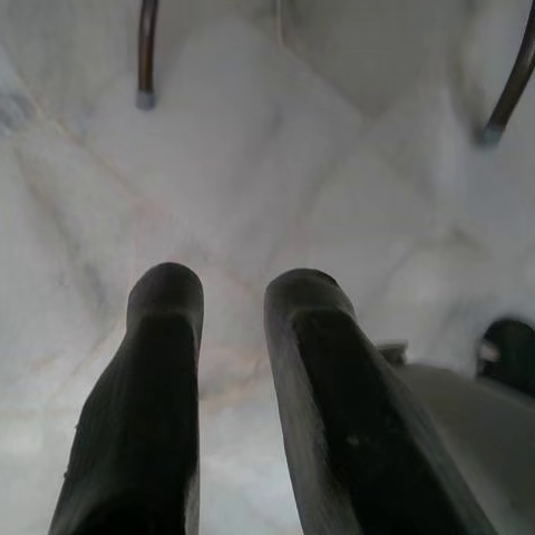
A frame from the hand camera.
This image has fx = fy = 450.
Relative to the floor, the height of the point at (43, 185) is 0.0 centimetres.
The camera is 61.5 centimetres above the floor.
